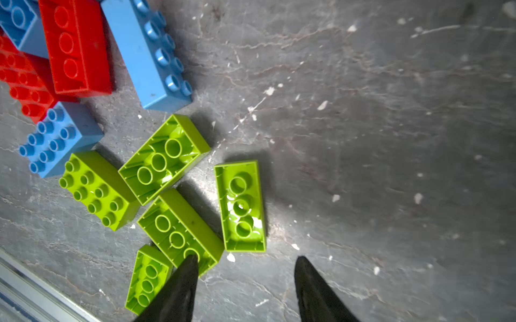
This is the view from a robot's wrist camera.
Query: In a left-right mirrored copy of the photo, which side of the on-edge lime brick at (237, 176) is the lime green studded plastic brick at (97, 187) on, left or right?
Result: right
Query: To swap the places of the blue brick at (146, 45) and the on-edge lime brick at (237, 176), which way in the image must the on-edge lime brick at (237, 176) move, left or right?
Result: left
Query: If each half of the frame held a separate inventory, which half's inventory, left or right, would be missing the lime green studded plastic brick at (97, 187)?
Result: right
